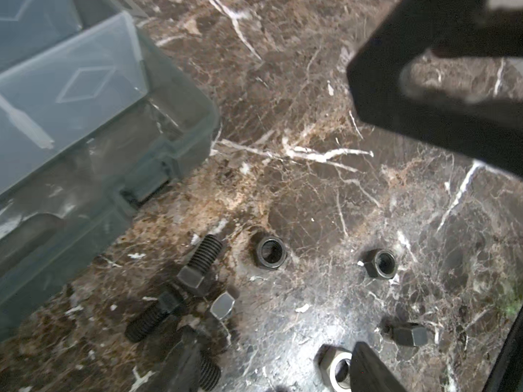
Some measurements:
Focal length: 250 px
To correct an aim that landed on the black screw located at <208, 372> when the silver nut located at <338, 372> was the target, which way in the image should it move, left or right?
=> right
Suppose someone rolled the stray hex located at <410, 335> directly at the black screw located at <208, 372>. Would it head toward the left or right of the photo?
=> left
